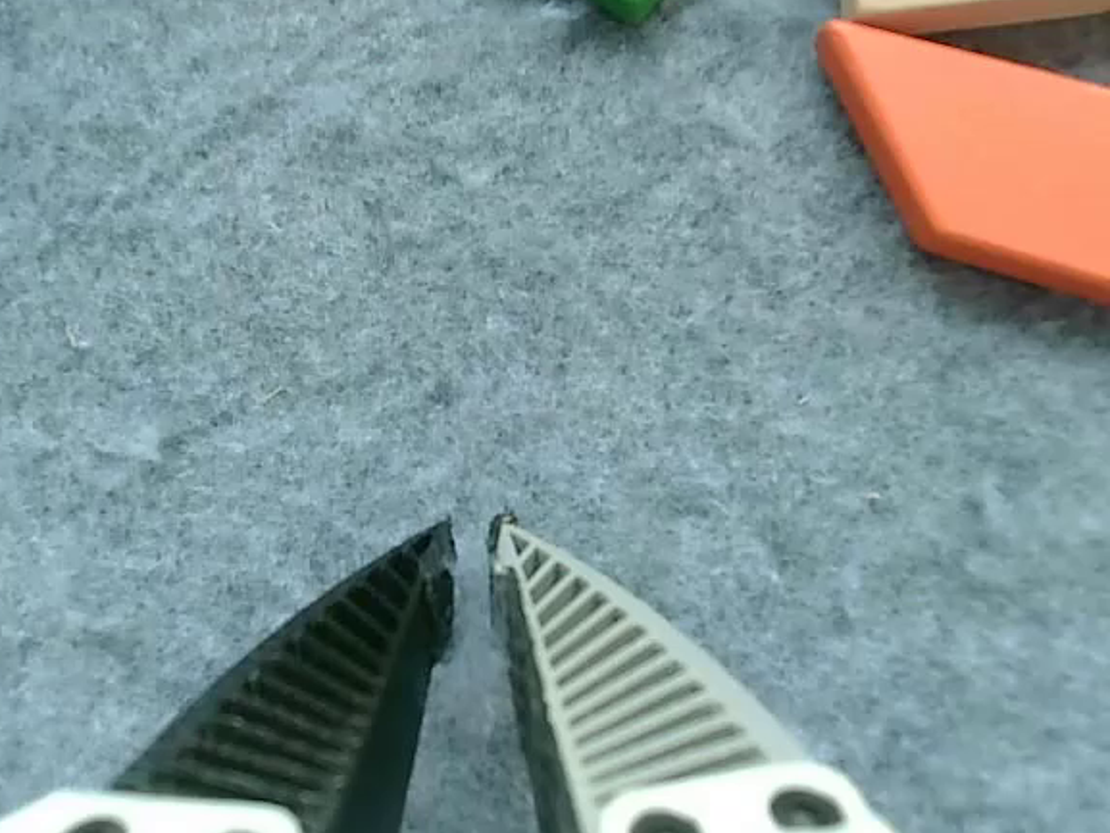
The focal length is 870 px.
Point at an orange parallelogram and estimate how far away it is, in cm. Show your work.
Location: (987, 151)
Edges: (939, 255), (994, 58)
Size in pixels = sqrt((994 - 939)^2 + (255 - 58)^2) = 205 px
Real size: about 2.6 cm
Distance from the camera = focal length * real size / size in pixels = 870 * 2.6 / 205 = 11.0 cm
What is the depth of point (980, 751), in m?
0.118
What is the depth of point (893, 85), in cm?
11.6
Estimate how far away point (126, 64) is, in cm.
14.7
